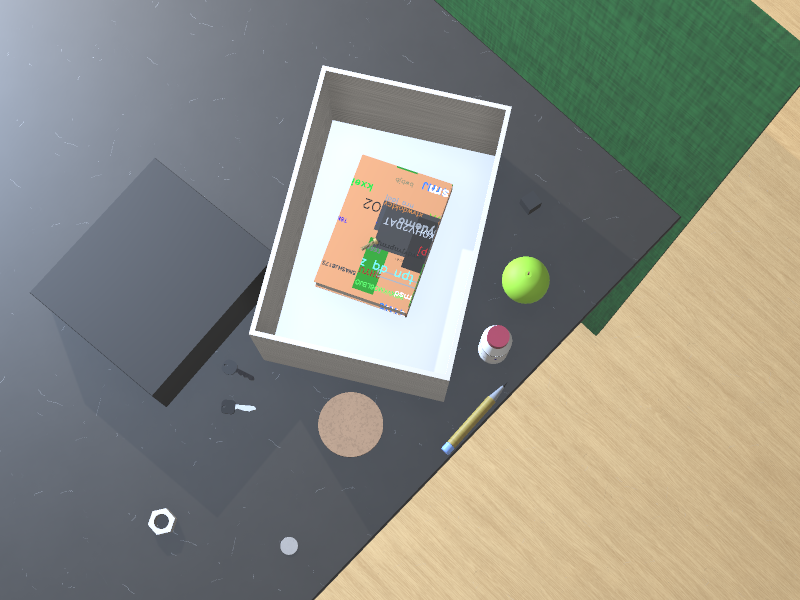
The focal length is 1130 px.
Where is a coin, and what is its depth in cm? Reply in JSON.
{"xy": [289, 546], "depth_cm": 152.4}
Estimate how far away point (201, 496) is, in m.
1.54
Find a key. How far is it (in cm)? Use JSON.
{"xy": [233, 407], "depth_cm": 156.8}
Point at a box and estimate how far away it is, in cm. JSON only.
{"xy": [157, 281], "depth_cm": 151.6}
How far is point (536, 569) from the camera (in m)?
2.38
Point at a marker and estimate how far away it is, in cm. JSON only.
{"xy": [472, 421], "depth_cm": 155.5}
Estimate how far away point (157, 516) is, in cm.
152.6
